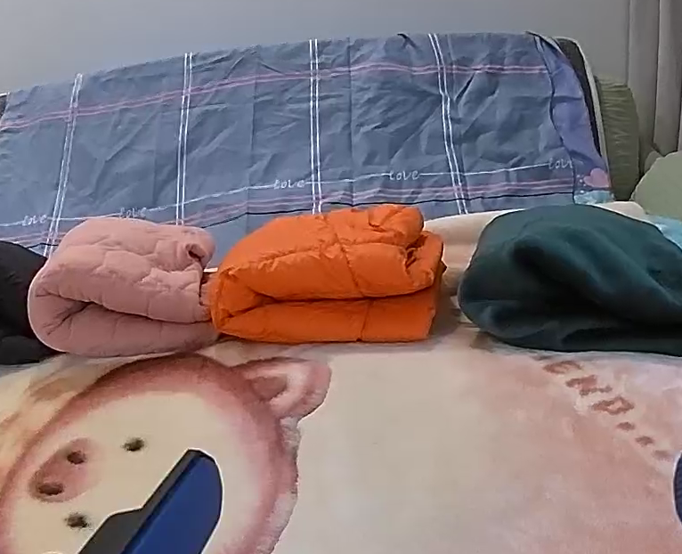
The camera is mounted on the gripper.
<question>Checking: how far is pixel (x=19, y=85) from the green fleece seen at (x=585, y=279) in mm? Roughly is fine.</question>
<answer>1511 millimetres</answer>
<question>Estimate how far from the lens pixel (x=19, y=85) is. (Unit: mm) Roughly is fine.</question>
<answer>1276 millimetres</answer>
<question>Is the green fleece seen at (x=585, y=279) in excess of 870 millimetres from the lens? Yes or no?</question>
<answer>no</answer>
<question>Could you work out the distance between pixel (x=521, y=149) and pixel (x=271, y=120) in mm? Roughly is fine.</question>
<answer>565 millimetres</answer>
<question>Is pixel (x=271, y=120) or is pixel (x=496, y=368) the farther one from the camera?</question>
<answer>pixel (x=271, y=120)</answer>
<question>Quick sanity check: pixel (x=478, y=31) more than 1000 millimetres out from the camera? Yes or no?</question>
<answer>yes</answer>
